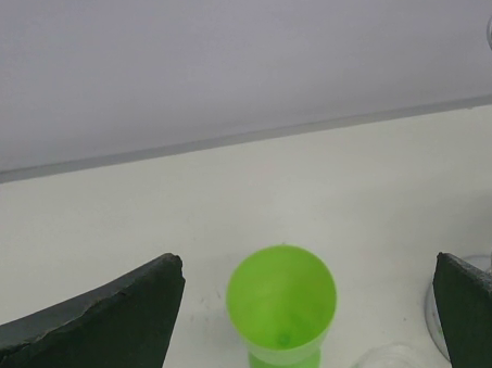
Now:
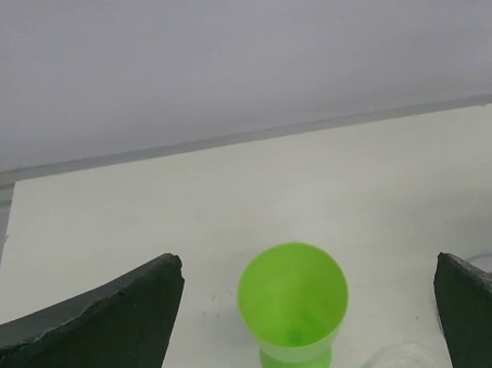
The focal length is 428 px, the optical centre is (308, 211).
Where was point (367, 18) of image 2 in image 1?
[355, 22]
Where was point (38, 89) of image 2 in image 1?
[23, 90]
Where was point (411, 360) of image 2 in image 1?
[399, 361]
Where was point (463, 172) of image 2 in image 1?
[450, 174]
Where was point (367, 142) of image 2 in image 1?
[355, 145]
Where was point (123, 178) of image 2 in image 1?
[110, 181]
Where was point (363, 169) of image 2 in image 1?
[351, 172]
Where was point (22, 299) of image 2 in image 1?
[6, 303]
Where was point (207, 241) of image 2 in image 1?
[196, 244]
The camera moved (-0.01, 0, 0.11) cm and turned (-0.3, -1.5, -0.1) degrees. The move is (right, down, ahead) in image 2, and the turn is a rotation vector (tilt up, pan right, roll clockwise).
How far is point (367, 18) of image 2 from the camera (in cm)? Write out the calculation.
Match in image 1: (355, 22)
Lens distortion: small
With the camera's turn undone = (355, 22) rotated by (0.3, 1.5, 0.1) degrees = (367, 19)
Parallax in y = 19 − 18 = 1 px, too small to triangulate
Estimated depth ≈ 54.0 cm
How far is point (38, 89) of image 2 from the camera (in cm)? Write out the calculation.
Match in image 1: (23, 90)
Lens distortion: too large to triangulate
Estimated depth ≈ 50.8 cm
